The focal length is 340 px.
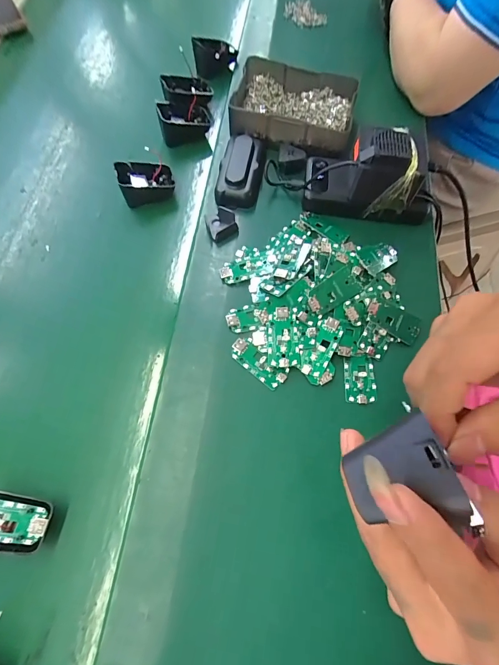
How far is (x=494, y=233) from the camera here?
784 millimetres

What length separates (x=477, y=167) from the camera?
63.1 centimetres

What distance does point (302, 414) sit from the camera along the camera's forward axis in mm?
328

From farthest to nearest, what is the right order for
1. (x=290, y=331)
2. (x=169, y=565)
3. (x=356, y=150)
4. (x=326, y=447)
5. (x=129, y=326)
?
(x=129, y=326) → (x=356, y=150) → (x=290, y=331) → (x=326, y=447) → (x=169, y=565)

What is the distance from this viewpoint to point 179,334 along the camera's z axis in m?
0.360

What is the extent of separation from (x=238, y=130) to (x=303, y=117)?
0.104 metres

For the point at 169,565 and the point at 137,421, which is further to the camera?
the point at 137,421

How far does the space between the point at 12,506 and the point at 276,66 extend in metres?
0.608

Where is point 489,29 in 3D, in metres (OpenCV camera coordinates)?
(0.308, -0.382, 0.461)

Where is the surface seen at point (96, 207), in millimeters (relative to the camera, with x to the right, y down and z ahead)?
(-195, -154, 453)

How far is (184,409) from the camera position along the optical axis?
32.3cm

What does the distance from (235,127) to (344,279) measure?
266mm

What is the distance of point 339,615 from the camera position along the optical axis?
257 millimetres

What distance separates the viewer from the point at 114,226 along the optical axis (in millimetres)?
445

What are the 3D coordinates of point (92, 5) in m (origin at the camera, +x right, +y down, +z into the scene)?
(-0.361, -0.746, 0.871)

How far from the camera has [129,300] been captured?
0.489m

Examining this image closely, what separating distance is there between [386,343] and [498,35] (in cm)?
43.8

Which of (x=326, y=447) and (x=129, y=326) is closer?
(x=326, y=447)

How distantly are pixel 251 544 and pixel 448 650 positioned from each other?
184 millimetres

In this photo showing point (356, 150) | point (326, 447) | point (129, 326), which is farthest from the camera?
point (129, 326)

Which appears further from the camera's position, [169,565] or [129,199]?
[129,199]

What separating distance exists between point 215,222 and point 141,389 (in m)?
0.220

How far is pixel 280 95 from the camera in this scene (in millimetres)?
524
